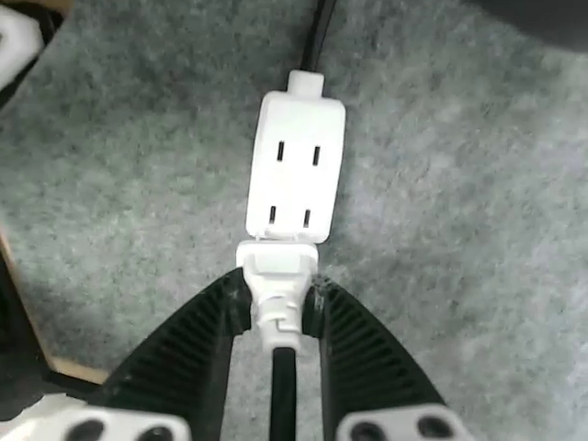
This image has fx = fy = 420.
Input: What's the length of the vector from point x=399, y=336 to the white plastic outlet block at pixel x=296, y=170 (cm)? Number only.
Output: 10.3
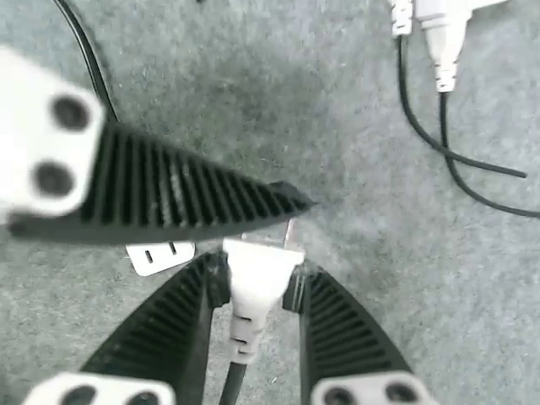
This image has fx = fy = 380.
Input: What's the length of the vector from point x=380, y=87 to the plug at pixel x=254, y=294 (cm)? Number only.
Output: 15.9
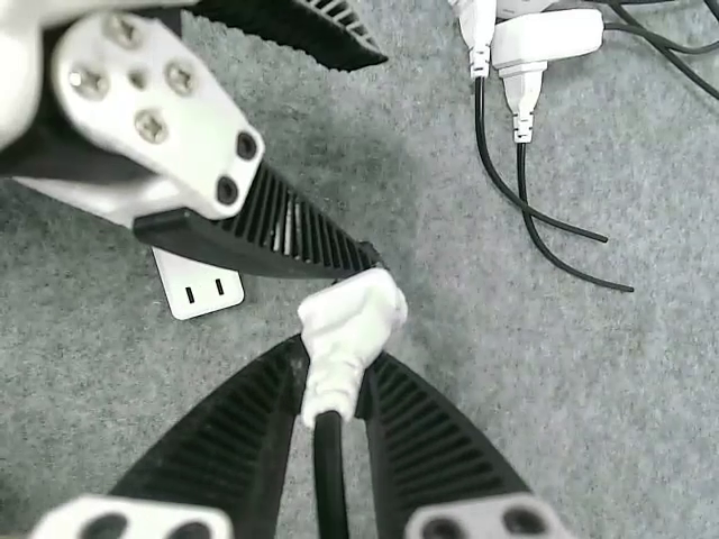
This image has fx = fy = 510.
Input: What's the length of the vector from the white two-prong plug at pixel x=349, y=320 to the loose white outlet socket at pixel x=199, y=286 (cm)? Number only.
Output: 11.3
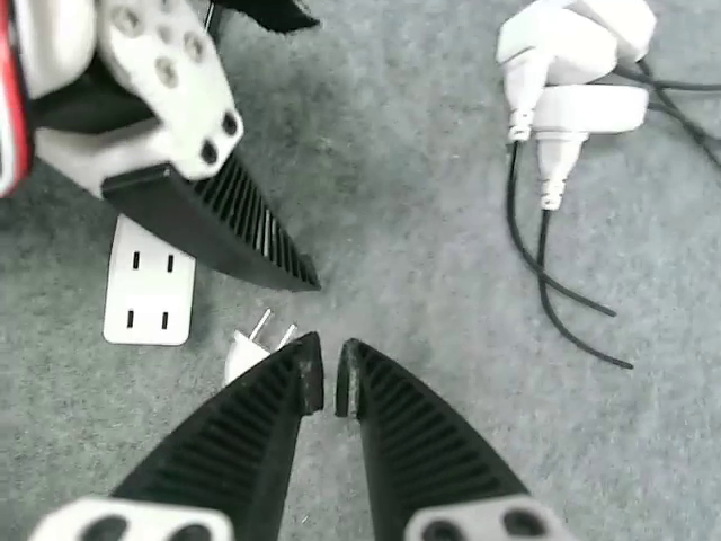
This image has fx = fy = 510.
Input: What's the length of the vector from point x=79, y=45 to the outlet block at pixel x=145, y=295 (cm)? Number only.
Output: 13.1
